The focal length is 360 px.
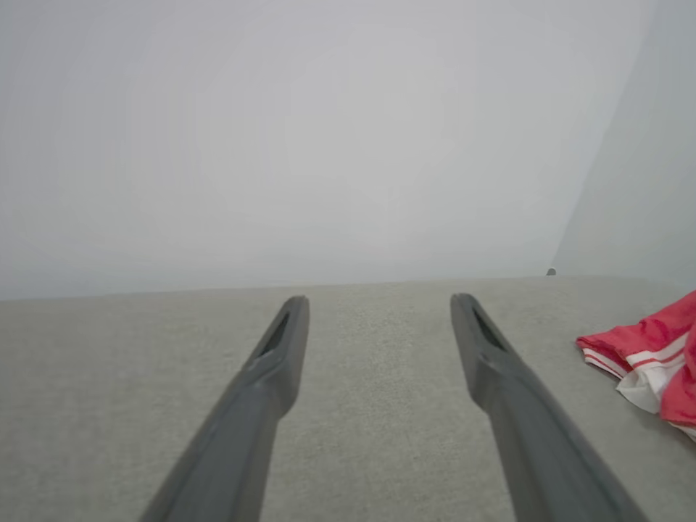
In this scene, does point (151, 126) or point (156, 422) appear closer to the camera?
point (156, 422)

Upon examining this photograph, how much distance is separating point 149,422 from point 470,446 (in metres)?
0.196

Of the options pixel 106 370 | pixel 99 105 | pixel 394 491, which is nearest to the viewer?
pixel 394 491

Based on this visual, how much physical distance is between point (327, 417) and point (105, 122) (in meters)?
0.361

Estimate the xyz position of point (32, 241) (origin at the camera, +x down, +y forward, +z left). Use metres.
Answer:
(-0.022, 0.403, 0.340)

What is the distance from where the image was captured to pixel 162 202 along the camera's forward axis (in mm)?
428

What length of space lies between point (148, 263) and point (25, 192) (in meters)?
0.139

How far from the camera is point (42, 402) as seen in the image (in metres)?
0.237

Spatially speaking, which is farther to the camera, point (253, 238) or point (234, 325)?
point (253, 238)

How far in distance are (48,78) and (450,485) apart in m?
0.467

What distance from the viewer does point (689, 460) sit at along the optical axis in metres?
0.208

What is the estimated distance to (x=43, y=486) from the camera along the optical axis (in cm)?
19.1

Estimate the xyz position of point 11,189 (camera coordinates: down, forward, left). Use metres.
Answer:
(-0.072, 0.372, 0.339)

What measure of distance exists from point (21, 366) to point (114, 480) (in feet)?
0.437

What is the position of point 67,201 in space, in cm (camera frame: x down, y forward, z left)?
(-6.4, 39.5, 29.8)

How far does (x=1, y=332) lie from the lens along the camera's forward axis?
294 millimetres

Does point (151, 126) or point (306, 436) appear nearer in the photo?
point (306, 436)

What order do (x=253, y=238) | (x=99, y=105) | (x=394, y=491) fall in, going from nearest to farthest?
(x=394, y=491)
(x=99, y=105)
(x=253, y=238)

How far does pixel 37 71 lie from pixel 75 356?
0.863 ft

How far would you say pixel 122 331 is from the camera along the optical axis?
0.975ft

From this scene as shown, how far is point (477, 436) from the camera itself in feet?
0.716

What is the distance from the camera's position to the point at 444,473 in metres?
0.199

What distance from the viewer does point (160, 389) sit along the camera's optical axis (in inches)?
9.69
